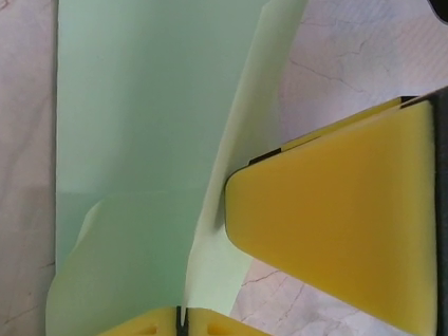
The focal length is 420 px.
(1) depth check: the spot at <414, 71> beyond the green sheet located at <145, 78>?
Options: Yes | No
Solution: Yes
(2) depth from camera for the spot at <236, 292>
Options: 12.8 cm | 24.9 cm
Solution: 12.8 cm
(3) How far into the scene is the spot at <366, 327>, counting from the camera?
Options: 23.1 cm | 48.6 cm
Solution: 23.1 cm
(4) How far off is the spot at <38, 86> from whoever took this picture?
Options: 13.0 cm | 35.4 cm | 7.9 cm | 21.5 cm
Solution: 7.9 cm
